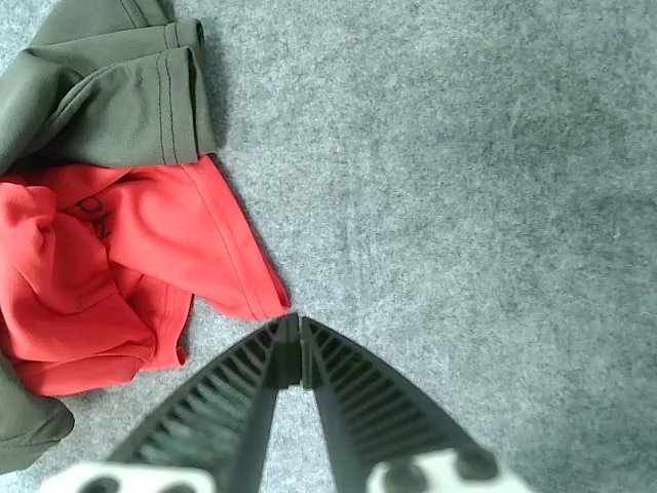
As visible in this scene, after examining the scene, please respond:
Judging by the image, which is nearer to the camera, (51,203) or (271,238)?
(51,203)

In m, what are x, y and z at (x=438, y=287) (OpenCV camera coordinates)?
(0.062, 0.022, 0.256)

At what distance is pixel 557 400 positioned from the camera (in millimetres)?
248

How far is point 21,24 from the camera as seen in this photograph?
0.301 m

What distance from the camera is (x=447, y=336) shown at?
0.257 metres

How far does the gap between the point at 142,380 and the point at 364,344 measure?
146 millimetres

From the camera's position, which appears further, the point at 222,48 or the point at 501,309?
the point at 222,48

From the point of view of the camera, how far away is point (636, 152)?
0.764ft

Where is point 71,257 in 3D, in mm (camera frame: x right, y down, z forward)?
(-136, 5, 248)

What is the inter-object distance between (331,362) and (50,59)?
0.251 m

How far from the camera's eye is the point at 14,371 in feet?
0.752

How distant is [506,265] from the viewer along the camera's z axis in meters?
0.249

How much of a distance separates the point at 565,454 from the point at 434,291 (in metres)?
0.110

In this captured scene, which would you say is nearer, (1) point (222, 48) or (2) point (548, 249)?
(2) point (548, 249)

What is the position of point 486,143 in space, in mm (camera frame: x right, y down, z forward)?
(84, -56, 247)

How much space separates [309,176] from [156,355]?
0.143 metres

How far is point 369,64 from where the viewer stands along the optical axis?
0.256m

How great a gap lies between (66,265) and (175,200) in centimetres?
6.5

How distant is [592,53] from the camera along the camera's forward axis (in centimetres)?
23.4

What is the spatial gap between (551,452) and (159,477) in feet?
0.789

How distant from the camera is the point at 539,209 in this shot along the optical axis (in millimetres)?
244
